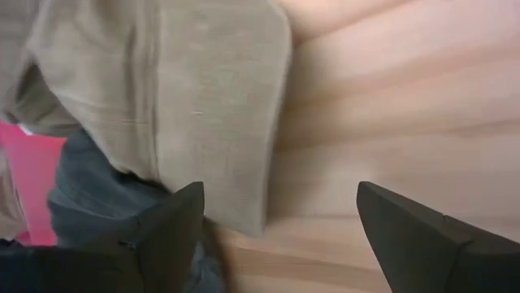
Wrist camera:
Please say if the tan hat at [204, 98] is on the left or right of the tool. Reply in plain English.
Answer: Aligning the TCP with the tan hat at [204, 98] requires a shift to the left.
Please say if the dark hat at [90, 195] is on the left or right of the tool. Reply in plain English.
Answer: Aligning the TCP with the dark hat at [90, 195] requires a shift to the left.
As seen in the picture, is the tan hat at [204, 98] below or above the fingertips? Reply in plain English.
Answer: The tan hat at [204, 98] appears above the fingertips in the picture.
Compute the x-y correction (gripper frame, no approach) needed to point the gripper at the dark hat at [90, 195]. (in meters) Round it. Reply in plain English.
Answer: To line the gripper up with the dark hat at [90, 195] in its own frame, it should move 0.12 m to the left and 0.03 m down.
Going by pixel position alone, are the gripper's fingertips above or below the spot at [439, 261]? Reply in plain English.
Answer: The gripper's fingertips appear above the spot at [439, 261] in the photo.
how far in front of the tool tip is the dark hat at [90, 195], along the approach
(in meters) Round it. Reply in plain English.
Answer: The dark hat at [90, 195] lies ahead of the gripper tips, along the gripper axis, by 0.05 m.
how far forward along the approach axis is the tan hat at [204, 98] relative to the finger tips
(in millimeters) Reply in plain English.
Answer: Depth-wise, along the approach, the tan hat at [204, 98] lies in front of the fingers by 26 mm.
